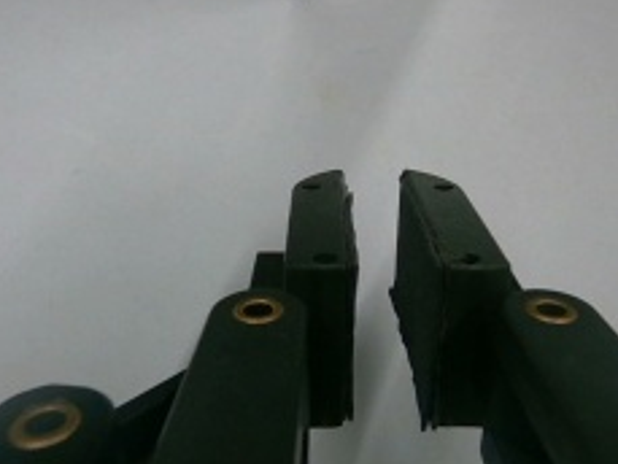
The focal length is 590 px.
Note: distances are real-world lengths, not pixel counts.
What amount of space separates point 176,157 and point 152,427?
0.090 metres

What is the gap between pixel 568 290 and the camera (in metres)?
0.131

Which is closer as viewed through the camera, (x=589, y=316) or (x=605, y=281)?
(x=589, y=316)

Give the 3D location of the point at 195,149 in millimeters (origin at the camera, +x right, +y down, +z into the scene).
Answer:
(-28, -20, 147)

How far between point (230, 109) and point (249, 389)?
10.7 cm

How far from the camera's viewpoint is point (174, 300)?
0.126 metres

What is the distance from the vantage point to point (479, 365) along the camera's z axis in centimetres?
8.2

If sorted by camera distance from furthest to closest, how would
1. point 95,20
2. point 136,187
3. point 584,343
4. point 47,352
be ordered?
point 95,20 → point 136,187 → point 47,352 → point 584,343

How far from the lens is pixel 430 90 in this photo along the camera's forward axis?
0.536 feet

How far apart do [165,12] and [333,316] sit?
0.128 m

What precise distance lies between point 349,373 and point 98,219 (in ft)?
0.253

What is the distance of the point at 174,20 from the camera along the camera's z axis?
0.171m

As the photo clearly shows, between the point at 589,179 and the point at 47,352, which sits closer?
the point at 47,352

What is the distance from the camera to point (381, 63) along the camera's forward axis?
168 millimetres

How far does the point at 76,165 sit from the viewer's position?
143 millimetres

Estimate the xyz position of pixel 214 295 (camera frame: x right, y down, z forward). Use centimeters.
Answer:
(-2.0, 1.4, 12.7)

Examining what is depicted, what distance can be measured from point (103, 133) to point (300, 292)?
0.298 ft

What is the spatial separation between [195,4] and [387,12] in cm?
5.7

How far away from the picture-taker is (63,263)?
0.424 ft

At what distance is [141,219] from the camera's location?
13.6cm

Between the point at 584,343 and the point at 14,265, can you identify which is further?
the point at 14,265

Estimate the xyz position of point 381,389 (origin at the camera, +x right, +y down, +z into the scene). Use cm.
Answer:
(1.5, 3.2, 11.8)

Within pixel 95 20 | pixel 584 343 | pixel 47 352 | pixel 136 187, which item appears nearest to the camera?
pixel 584 343
